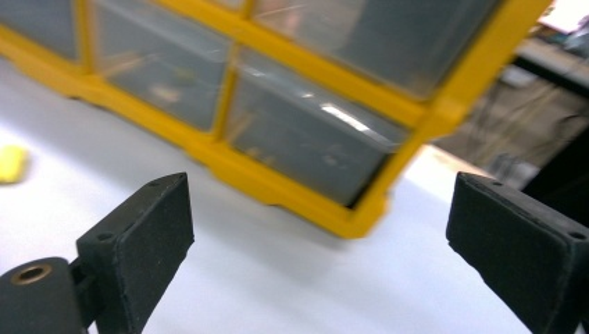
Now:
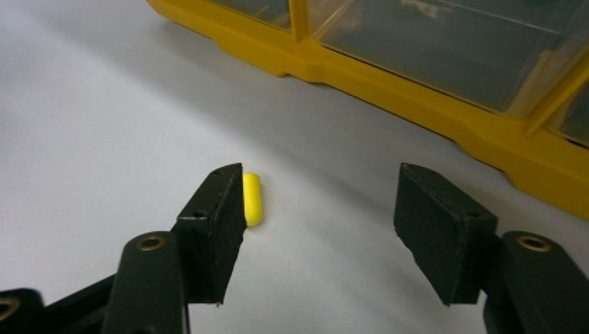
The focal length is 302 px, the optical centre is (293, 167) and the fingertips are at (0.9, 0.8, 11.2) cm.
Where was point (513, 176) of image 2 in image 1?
[215, 170]
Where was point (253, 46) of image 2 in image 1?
[47, 70]
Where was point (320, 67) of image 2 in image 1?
[100, 93]
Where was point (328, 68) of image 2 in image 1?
[106, 95]
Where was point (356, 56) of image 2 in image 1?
[127, 91]
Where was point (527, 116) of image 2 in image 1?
[217, 135]
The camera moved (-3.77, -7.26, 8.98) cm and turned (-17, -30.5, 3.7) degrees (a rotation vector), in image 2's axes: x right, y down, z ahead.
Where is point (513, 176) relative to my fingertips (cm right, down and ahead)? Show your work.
In image 1: (215, 170)
Lens distortion: small
With the camera's turn undone = (215, 170) rotated by (17, 30.5, -3.7) degrees = (378, 75)
Disparity in x = 378 − 513 = -135 px
Pixels from centre = 378 − 293 = 85 px
Depth = (focal length × move right − pixels from centre × move ahead) ÷ disparity = (302 × (-3.77) − 85 × 8.98) ÷ (-135) = (-1138.54 − 763.3) ÷ (-135) = -1901.84 ÷ (-135) = 14.1 cm
Right of the camera = (x − centre x) × depth ÷ focal length = (513 − 293) × 14.1 ÷ 302 = 10.3 cm
Down from the camera = (y − centre y) × depth ÷ focal length = (176 − 167) × 14.1 ÷ 302 = 0.4 cm
Offset = (right, down, depth) − fingertips = (10.3, 0.4, 14.1) − (0.9, 0.8, 11.2) = (9.4, -0.4, 2.9) cm
Between the fingers? no
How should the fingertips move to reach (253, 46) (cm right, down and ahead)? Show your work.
In image 1: (47, 70)
Lens distortion: small
With the camera's turn undone = (47, 70) rotated by (17, 30.5, -3.7) degrees = (226, 6)
Disparity in y = 6 − 46 = -40 px
Pixels from centre = 6 − 167 = -161 px
Depth = (focal length × move down − pixels from centre × move ahead) ÷ disparity = (302 × (-7.26) − (-161) × 8.98) ÷ (-40) = (-2192.52 − (-1445.78)) ÷ (-40) = -746.74 ÷ (-40) = 18.7 cm
Right of the camera = (x − centre x) × depth ÷ focal length = (253 − 293) × 18.7 ÷ 302 = -2.5 cm
Down from the camera = (y − centre y) × depth ÷ focal length = (46 − 167) × 18.7 ÷ 302 = -7.5 cm
Offset = (right, down, depth) − fingertips = (-2.5, -7.5, 18.7) − (0.9, 0.8, 11.2) = (-3.4, -8.3, 7.5) cm
Between the fingers? no
